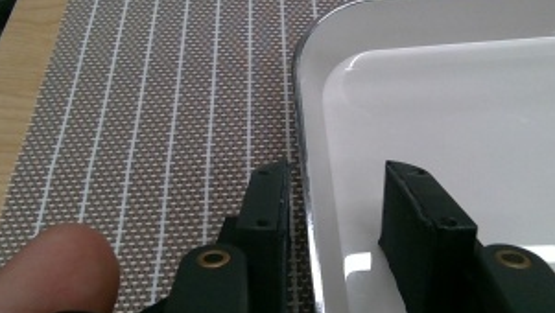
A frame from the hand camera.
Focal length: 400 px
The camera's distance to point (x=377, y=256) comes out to 9.4 cm.
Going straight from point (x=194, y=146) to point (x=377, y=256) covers 6.9 cm.
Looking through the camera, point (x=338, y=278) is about 9.0 cm away.
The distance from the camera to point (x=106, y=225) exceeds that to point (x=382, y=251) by 2.6 cm.
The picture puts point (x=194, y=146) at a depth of 13.2 cm.
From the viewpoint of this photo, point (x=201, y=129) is 13.5 cm away.
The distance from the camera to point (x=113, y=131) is 13.7 cm.
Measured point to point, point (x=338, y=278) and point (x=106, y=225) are 7.2 cm apart.
